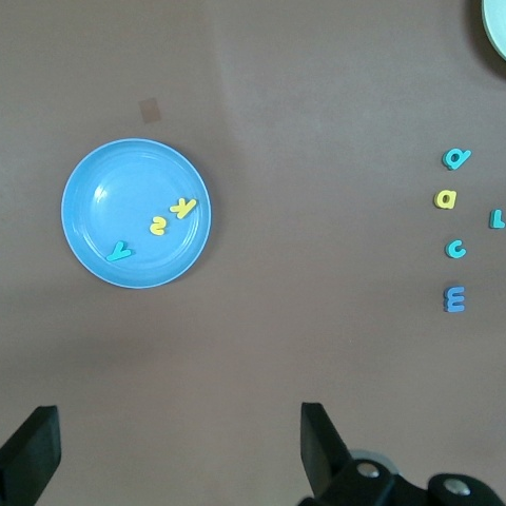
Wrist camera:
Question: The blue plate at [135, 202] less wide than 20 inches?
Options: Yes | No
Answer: Yes

